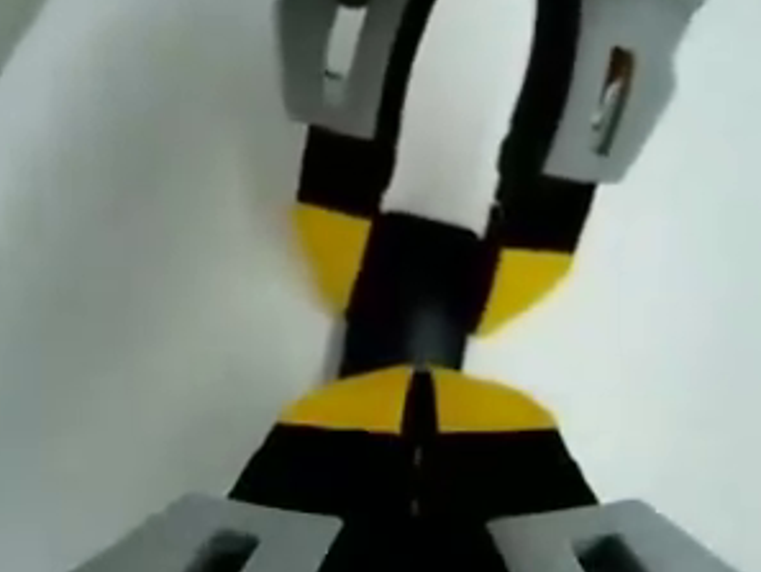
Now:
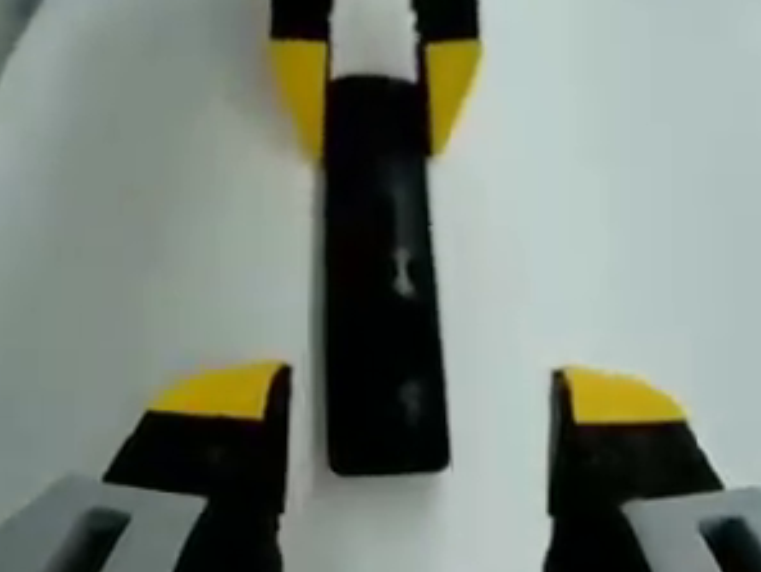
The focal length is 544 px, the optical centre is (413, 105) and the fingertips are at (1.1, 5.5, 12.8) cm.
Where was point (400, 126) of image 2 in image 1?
[449, 279]
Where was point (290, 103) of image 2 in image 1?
[312, 253]
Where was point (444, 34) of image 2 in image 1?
[532, 241]
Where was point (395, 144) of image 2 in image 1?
[437, 294]
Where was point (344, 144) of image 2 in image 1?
[375, 292]
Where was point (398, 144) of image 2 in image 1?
[440, 295]
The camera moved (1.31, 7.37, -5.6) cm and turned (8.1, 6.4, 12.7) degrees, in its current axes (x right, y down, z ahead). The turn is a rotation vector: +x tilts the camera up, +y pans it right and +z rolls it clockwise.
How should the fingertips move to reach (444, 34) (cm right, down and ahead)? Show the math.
In image 1: (532, 241)
Lens distortion: small
With the camera's turn undone = (532, 241) rotated by (-8.1, -6.4, -12.7) degrees = (510, 298)
Parallax in y = 298 − 34 = 264 px
Pixels from centre = 298 − 105 = 193 px
Depth = (focal length × move down − pixels from centre × move ahead) / parallax = (544 × 7.37 − 193 × (-5.6)) / 264 = (4009.28 − (-1080.8)) / 264 = 5090.08 / 264 = 19.3 cm
Right of the camera = (x − centre x) × depth / focal length = (444 − 413) × 19.3 / 544 = 1.1 cm
Down from the camera = (y − centre y) × depth / focal length = (34 − 105) × 19.3 / 544 = -2.5 cm
Offset = (right, down, depth) − fingertips = (1.1, -2.5, 19.3) − (1.1, 5.5, 12.8) = (0.0, -8.0, 6.5) cm
Would closing now pinch that exact spot? no
